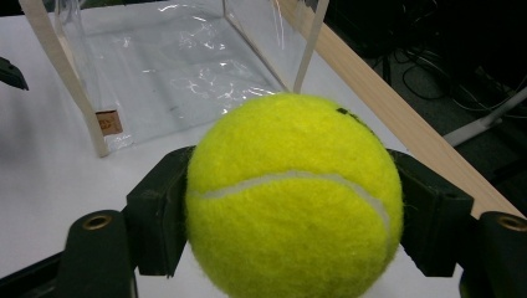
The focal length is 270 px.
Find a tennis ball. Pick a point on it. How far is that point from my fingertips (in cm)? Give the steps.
Where the fingertips would meet: at (284, 164), depth ≈ 11.2 cm
Tennis ball: at (293, 201), depth ≈ 6.0 cm
Forward = object depth - fingertip depth = 6.0 - 11.2 = -5.2 cm
Right of the fingertips ≈ -0.2 cm
Down from the fingertips ≈ 0.5 cm
Total distance = √(forward² + right² + down²) = √((-5.2)² + (-0.2)² + 0.5²) = 5.2 cm
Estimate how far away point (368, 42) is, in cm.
153.4
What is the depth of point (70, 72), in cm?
19.7
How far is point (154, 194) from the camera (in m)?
0.067
